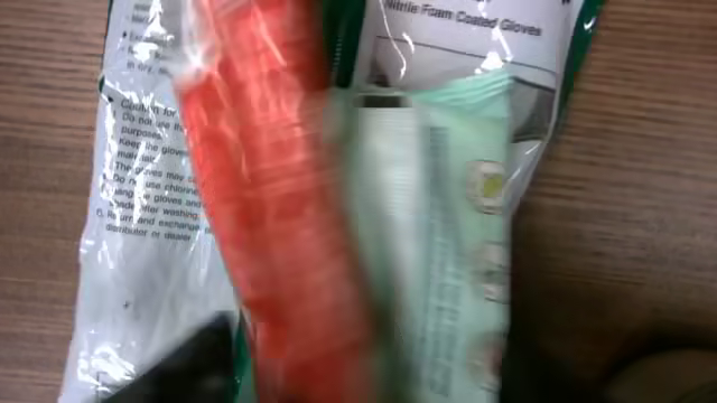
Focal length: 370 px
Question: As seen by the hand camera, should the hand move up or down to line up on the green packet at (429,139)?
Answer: Up.

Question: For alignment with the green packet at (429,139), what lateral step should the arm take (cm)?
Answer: 1.7 cm right.

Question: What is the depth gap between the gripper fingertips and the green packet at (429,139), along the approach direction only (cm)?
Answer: Approx. 1.1 cm.

